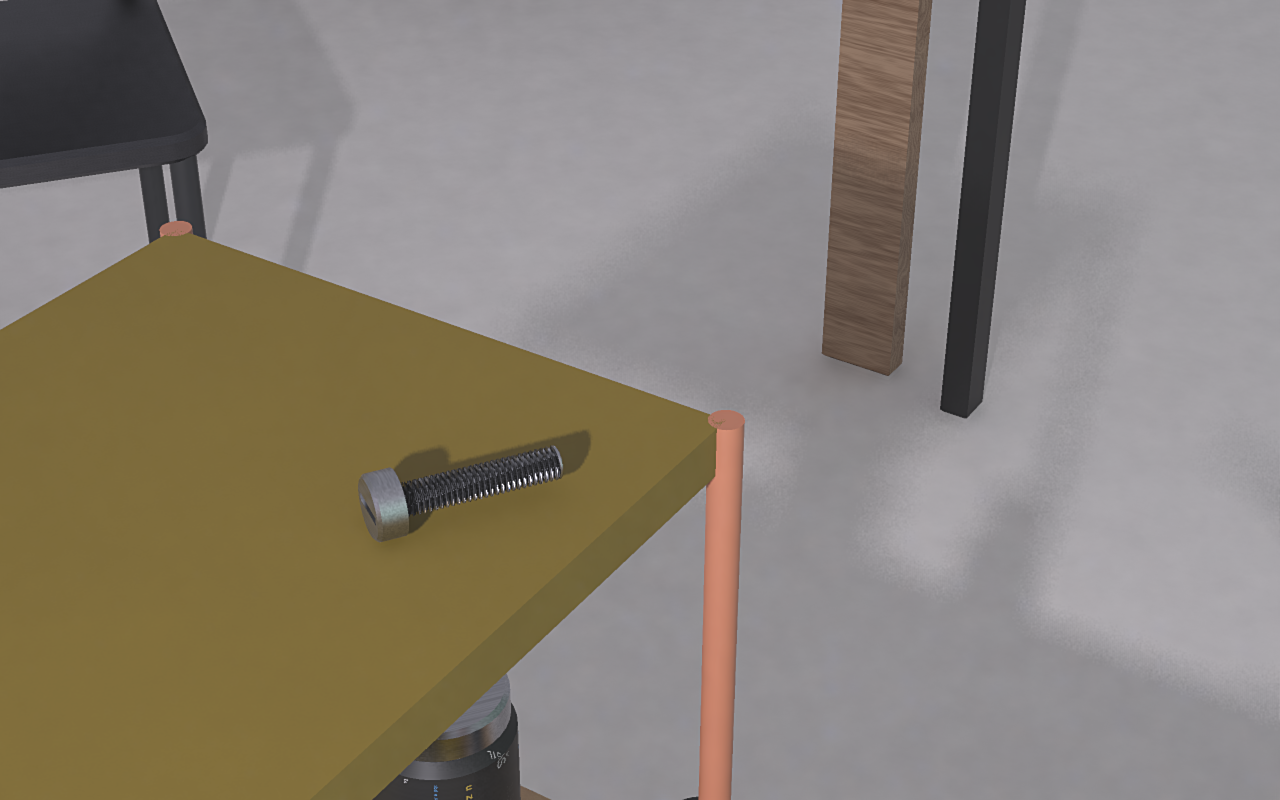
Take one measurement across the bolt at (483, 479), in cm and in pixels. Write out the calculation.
True size ~ 5.6 cm
Edge pixels: (361, 510), (561, 460)
Size in the image = sqrt((561 - 361)**2 + (510 - 460)**2) = 206 px
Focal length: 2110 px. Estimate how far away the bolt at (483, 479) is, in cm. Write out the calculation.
Distance = focal length * true size / size in the image = 2110 * 5.6 / 206 = 57.4 cm
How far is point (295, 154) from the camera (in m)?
3.07
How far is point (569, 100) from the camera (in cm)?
323.2
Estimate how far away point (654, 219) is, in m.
2.91
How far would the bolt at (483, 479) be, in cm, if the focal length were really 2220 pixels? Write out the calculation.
Distance = focal length * true size / size in the image = 2220 * 5.6 / 206 = 60.3 cm
